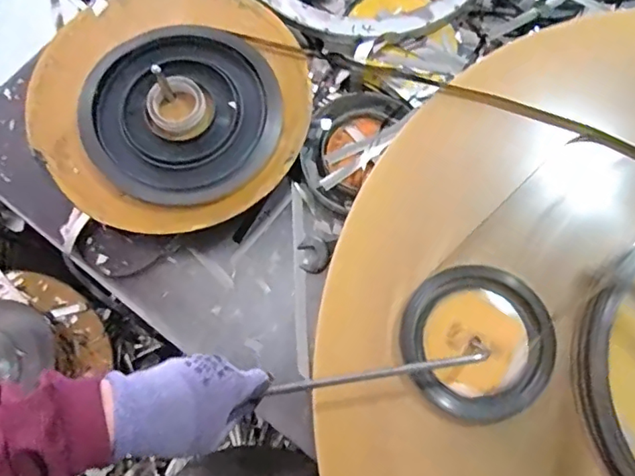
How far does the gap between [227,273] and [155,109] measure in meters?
0.189

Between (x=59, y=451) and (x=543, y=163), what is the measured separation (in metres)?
0.497

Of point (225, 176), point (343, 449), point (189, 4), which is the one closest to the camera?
point (343, 449)

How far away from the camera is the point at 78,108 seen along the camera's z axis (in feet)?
1.842

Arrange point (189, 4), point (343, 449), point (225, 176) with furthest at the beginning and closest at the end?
point (189, 4) → point (225, 176) → point (343, 449)

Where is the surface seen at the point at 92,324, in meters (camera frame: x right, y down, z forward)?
(-0.361, 0.138, 0.865)

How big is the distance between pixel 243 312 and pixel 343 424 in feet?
0.526

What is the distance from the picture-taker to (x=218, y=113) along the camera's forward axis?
0.566 m

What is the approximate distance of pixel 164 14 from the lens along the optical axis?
23.45 inches

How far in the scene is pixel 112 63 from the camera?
1.891 ft

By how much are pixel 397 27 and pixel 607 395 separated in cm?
45.0

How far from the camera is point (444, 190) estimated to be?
1.811 ft

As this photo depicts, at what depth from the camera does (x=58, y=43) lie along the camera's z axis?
58.8 cm

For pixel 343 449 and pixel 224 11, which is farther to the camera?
pixel 224 11

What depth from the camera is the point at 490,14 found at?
0.662m

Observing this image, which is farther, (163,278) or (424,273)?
(163,278)

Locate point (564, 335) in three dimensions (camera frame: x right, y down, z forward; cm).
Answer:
(23.3, 9.2, 49.6)

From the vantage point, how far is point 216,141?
560mm

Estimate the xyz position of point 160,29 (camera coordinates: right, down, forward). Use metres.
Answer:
(-0.172, -0.228, 0.589)

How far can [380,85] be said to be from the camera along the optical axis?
24.76 inches

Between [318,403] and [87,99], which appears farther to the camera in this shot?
[87,99]

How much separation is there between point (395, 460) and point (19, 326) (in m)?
0.638

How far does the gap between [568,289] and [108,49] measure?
53.7 centimetres
